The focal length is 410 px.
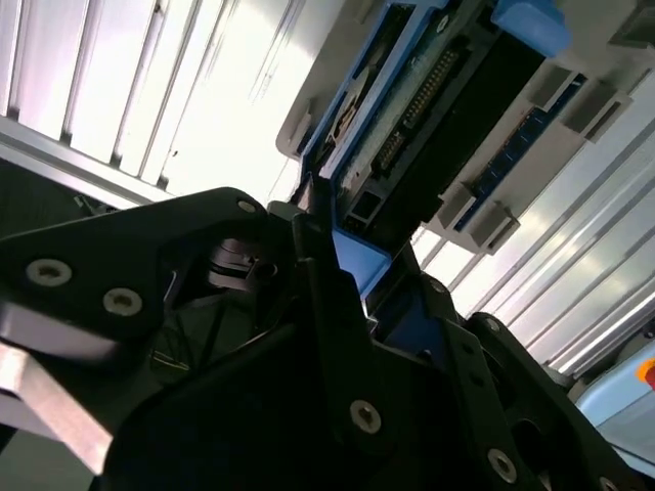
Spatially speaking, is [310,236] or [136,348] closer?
[136,348]

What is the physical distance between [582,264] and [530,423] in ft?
1.145

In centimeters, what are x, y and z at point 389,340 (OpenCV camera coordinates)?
(1.9, 2.9, 12.2)

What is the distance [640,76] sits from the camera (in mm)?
292

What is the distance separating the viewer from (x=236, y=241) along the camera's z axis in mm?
103

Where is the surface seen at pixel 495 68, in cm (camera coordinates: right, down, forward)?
(4.3, -4.4, 10.1)

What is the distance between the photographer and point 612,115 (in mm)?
281

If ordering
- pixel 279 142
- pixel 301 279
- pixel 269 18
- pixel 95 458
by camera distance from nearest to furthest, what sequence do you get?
pixel 95 458 → pixel 301 279 → pixel 269 18 → pixel 279 142

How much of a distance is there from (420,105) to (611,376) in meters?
0.432

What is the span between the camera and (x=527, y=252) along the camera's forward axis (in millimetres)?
375

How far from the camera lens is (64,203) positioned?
1.266 metres

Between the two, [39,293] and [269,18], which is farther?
[269,18]

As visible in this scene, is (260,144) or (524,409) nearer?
(524,409)

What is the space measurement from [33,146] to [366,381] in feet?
1.208

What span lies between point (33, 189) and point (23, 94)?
1160 millimetres

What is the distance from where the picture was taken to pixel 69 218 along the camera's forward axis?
1293 millimetres

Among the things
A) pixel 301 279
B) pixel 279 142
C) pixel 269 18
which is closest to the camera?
pixel 301 279

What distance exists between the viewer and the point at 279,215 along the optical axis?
119mm

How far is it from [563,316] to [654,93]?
0.720 feet

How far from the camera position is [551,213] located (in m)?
0.354

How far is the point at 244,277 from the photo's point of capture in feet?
0.352

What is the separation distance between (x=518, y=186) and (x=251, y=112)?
224 mm

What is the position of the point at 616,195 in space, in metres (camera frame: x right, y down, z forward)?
(0.250, -0.041, 0.345)
